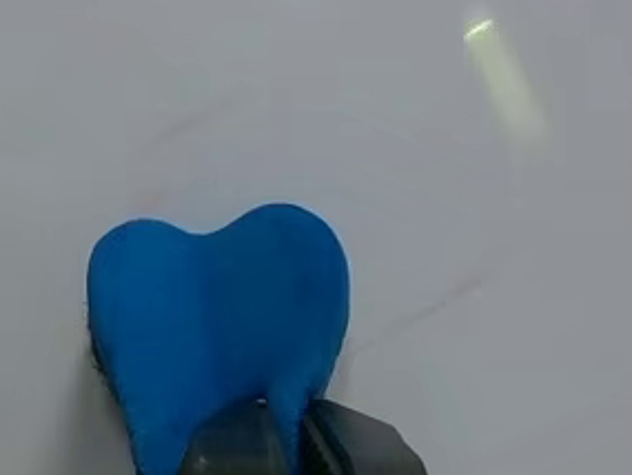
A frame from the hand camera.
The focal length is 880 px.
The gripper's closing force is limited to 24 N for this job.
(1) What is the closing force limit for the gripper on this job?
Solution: The closing force limit is 24 N.
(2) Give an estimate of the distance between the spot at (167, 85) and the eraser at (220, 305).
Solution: It's about 1.5 inches.
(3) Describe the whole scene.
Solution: A blue, soft-looking object with two rounded lobes along its top is at the dark gripper fingers at the bottom of the view. Behind it is a smooth, pale grey surface with a few faint smudges. A bright streak of reflected light shows near the upper right.
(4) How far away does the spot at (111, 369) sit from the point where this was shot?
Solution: 4.2 inches from the camera.
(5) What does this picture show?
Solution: It shows a blue object with a two-lobed top at the dark fingers of a gripper, against a smooth pale surface.
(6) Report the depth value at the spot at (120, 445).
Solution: The depth is 4.5 inches.
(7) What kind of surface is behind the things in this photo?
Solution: It is a smooth, slightly shiny, pale grey or white surface with faint marks on it.
